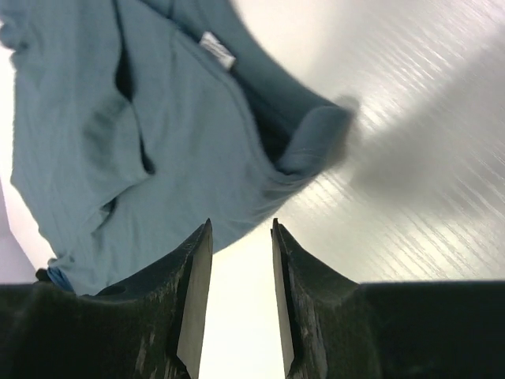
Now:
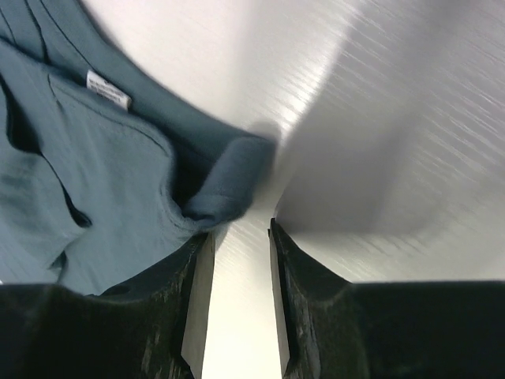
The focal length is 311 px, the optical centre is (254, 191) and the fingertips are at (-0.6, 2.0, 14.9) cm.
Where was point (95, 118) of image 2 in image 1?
[199, 71]
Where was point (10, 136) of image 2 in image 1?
[114, 77]
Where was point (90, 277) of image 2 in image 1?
[132, 228]
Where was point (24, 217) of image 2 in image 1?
[99, 154]
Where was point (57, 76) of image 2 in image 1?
[181, 31]
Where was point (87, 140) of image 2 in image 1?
[183, 91]
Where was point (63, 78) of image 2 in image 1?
[184, 33]
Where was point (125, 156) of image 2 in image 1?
[212, 110]
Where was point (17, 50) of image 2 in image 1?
[148, 6]
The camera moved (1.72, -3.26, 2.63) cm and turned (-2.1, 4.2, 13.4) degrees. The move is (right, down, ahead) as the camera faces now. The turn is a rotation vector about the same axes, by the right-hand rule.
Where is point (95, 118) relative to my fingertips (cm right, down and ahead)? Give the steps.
Match in image 1: (199, 71)
Lens distortion: small
Corrected for the turn = (199, 71) rotated by (2.1, -4.2, -13.4) degrees = (146, 75)
Shift in x = 146 - 95 = 51 px
Pixels from centre = 146 - 254 = -108 px
Depth = (focal length * move right - pixels from centre * move ahead) / shift = (311 * 1.72 - (-108) * 2.63) / 51 = (534.92 - (-284.04)) / 51 = 818.96 / 51 = 16.1 cm
Right of the camera ≈ -8.4 cm
Down from the camera ≈ -3.8 cm
From the fingertips = (right, down, depth) - fingertips = (-8.4, -3.8, 16.1) - (-0.6, 2.0, 14.9) = (-7.8, -5.8, 1.2) cm
Between the fingers? no
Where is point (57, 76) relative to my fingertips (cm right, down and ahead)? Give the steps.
Match in image 1: (181, 31)
Lens distortion: small
Corrected for the turn = (181, 31) rotated by (2.1, -4.2, -13.4) degrees = (117, 37)
Shift in x = 117 - 57 = 60 px
Pixels from centre = 117 - 254 = -137 px
Depth = (focal length * move right - pixels from centre * move ahead) / shift = (311 * 1.72 - (-137) * 2.63) / 60 = (534.92 - (-360.31)) / 60 = 895.23 / 60 = 14.9 cm
Right of the camera ≈ -9.6 cm
Down from the camera ≈ -5.6 cm
From the fingertips = (right, down, depth) - fingertips = (-9.6, -5.6, 14.9) - (-0.6, 2.0, 14.9) = (-9.0, -7.6, 0.0) cm
Between the fingers? no
